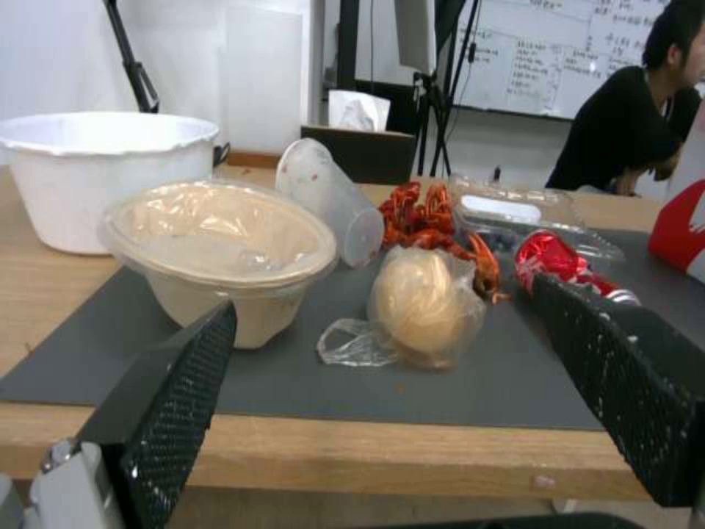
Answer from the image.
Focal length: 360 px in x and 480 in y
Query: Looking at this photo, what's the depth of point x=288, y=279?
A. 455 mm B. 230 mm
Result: B. 230 mm
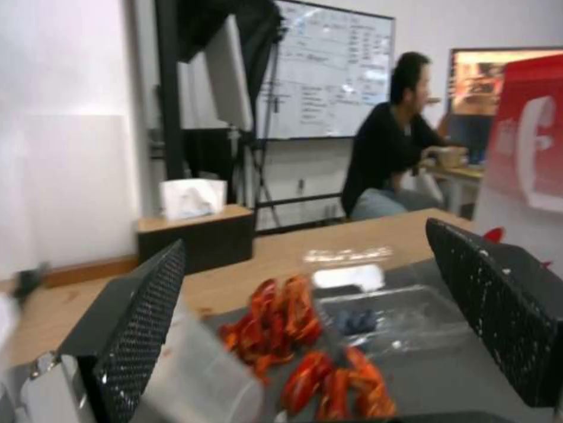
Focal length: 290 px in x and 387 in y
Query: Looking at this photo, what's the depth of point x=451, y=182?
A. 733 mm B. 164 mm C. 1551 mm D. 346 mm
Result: C. 1551 mm
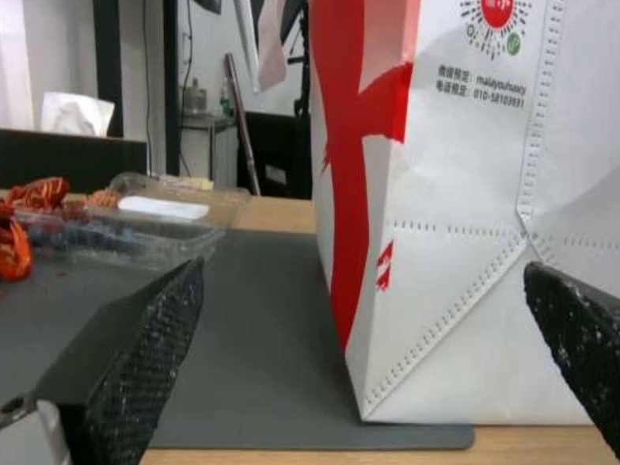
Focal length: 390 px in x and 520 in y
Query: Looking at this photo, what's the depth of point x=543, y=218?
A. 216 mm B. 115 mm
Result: A. 216 mm
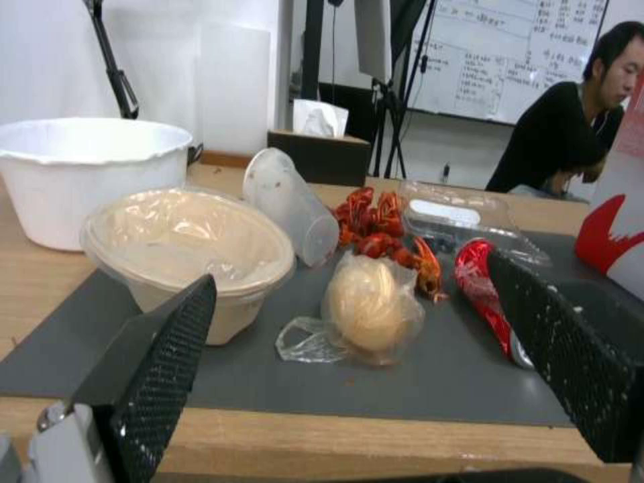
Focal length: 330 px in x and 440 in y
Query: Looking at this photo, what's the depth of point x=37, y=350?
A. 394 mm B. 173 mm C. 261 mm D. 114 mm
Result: C. 261 mm
